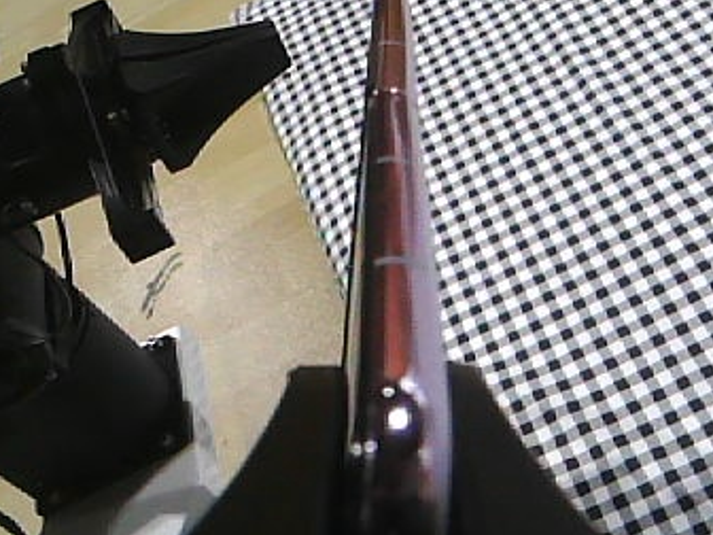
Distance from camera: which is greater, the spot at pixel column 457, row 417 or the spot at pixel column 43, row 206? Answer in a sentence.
Between the spot at pixel column 457, row 417 and the spot at pixel column 43, row 206, the more distant from the lens is the spot at pixel column 43, row 206.
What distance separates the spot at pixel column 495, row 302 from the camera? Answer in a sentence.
Relative to the camera, the spot at pixel column 495, row 302 sits at a depth of 90.5 cm.
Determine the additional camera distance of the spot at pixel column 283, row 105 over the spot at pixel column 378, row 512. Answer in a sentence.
Relative to the spot at pixel column 378, row 512, the spot at pixel column 283, row 105 is further back by 111.8 cm.
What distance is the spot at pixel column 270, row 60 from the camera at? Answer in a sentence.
In camera coordinates, the spot at pixel column 270, row 60 has a depth of 47.9 cm.
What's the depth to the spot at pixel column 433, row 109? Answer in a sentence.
The distance between the lens and the spot at pixel column 433, row 109 is 106.2 cm.
